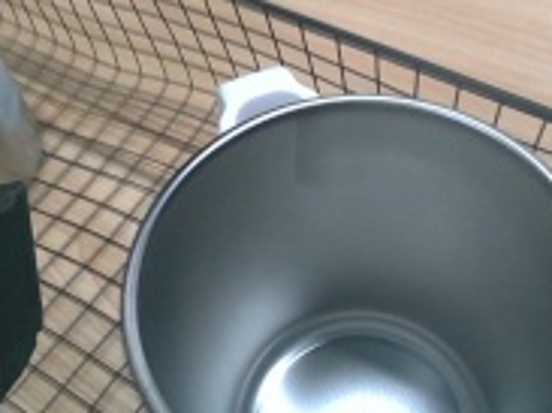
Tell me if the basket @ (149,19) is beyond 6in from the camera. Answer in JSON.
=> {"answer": true}
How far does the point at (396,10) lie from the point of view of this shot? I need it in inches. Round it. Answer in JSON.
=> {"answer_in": 12}
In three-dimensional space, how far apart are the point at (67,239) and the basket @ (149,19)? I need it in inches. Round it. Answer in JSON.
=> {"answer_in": 5}
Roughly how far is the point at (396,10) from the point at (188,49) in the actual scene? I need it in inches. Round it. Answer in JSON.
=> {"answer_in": 4}
